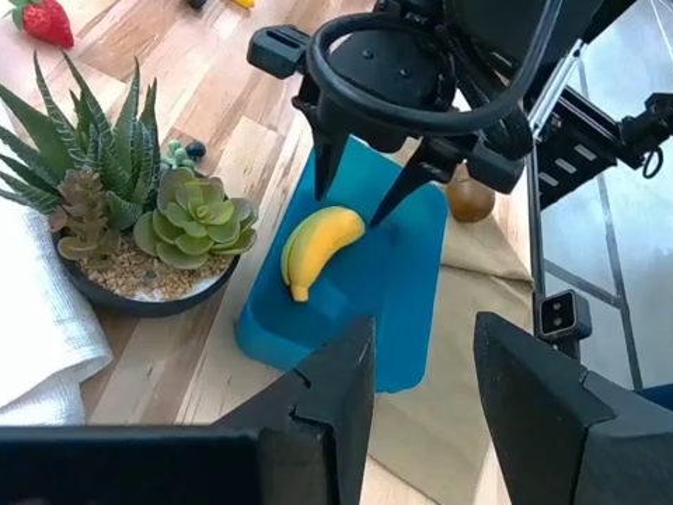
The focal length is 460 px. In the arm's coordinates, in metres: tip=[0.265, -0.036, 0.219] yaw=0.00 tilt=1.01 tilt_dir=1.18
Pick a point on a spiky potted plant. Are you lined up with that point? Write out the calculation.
Spiky potted plant: pixel (153, 233)
Going straight down, the gripper lands at: (212, 458)
Error right in the picture ≈ -0.068 m
Error up in the picture ≈ 0.105 m
Picture right, in the arm's axes = (cos(yaw), sin(yaw)) = (cos(0.00), sin(0.00)) = (1.000, 0.000)
Picture up, in the arm's axes = (-sin(yaw), cos(yaw)) = (0.000, 1.000)
Move = error right × picture right + error up × picture up = -0.068 × (1.000, 0.000) + 0.105 × (0.000, 1.000) = (-0.068, 0.105) m
Target = tip + move = (0.265, -0.036) + (-0.068, 0.105) = (0.197, 0.069) m
Length of the move = √((-0.068)² + 0.105²) = 0.125 m
Lined up (within 0.02 m)? 0.125 ≥ 0.02, so no
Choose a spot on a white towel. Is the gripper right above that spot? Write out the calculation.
White towel: pixel (21, 337)
Going straight down, the gripper lands at: (212, 458)
Error right in the picture ≈ -0.113 m
Error up in the picture ≈ 0.046 m
Picture right, in the arm's axes = (cos(yaw), sin(yaw)) = (cos(0.00), sin(0.00)) = (1.000, 0.000)
Picture up, in the arm's axes = (-sin(yaw), cos(yaw)) = (0.000, 1.000)
Move = error right × picture right + error up × picture up = -0.113 × (1.000, 0.000) + 0.046 × (0.000, 1.000) = (-0.113, 0.046) m
Target = tip + move = (0.265, -0.036) + (-0.113, 0.046) = (0.152, 0.010) m
Length of the move = √((-0.113)² + 0.046²) = 0.122 m
Lined up (within 0.02 m)? 0.122 ≥ 0.02, so no
